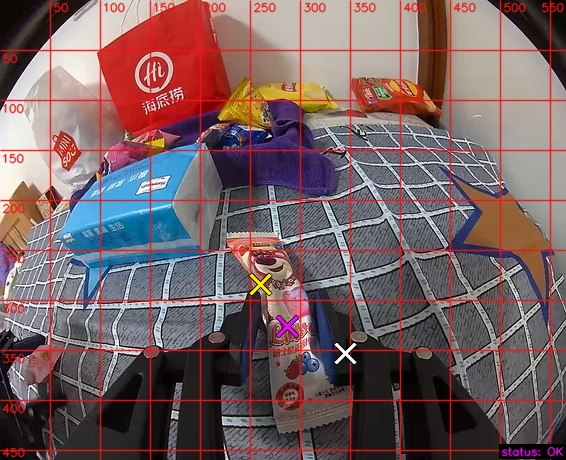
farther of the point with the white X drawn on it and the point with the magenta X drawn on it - The point with the magenta X drawn on it
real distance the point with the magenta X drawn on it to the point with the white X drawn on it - 3.6 centimetres
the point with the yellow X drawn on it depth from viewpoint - 11.6 centimetres
